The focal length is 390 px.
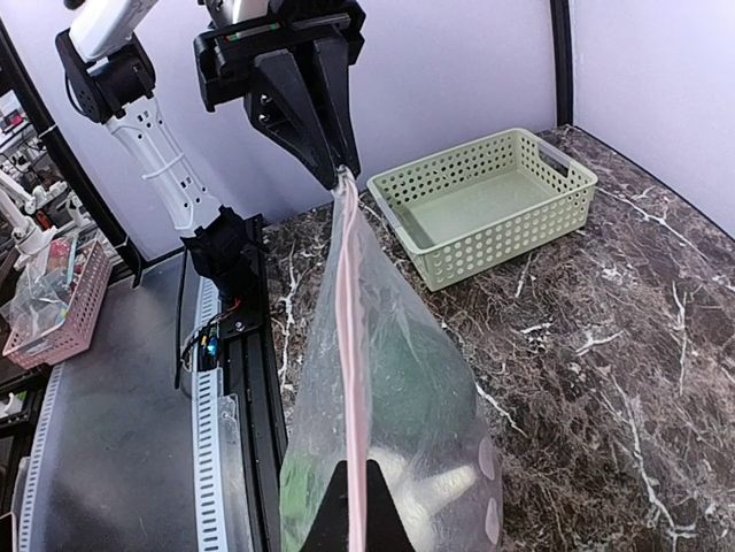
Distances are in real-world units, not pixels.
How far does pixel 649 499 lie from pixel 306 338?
449 millimetres

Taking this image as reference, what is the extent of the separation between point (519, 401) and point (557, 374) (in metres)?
0.055

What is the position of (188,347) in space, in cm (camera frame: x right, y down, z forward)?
(-25.6, 10.8, 55.7)

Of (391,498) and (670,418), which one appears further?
(670,418)

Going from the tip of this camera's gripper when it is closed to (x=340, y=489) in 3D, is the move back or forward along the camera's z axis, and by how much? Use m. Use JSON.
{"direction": "back", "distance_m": 0.017}

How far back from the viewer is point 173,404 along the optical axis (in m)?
0.488

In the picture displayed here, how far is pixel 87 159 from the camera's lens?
0.605m

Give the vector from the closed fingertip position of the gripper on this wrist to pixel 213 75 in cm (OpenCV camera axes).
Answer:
(-8.1, -16.4, 9.7)

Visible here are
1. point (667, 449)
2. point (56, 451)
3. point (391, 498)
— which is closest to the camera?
point (391, 498)

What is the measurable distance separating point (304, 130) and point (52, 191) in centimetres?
116.3

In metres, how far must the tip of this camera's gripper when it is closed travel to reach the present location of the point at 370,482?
0.016

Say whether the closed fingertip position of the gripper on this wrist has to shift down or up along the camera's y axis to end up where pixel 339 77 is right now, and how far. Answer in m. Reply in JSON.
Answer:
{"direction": "up", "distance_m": 0.157}

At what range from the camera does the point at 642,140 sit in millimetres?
574

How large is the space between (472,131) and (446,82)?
4.98 inches

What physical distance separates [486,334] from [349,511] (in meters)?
0.412

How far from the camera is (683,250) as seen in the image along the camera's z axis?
43.5 cm

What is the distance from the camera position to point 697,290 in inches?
15.24

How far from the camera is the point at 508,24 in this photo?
629mm

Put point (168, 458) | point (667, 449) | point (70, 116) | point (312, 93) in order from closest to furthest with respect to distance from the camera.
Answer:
point (312, 93)
point (667, 449)
point (168, 458)
point (70, 116)

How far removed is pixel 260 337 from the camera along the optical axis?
1.765ft

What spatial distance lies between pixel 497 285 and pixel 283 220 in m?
0.470

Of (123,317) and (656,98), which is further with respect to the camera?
(123,317)

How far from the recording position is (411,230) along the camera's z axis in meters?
0.613

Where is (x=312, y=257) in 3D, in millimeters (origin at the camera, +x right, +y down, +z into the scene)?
(-71, -32, 638)

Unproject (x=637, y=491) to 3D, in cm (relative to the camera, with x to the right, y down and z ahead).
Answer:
(26.6, 20.3, 26.8)

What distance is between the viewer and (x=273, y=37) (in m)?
0.177

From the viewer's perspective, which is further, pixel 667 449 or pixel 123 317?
pixel 123 317
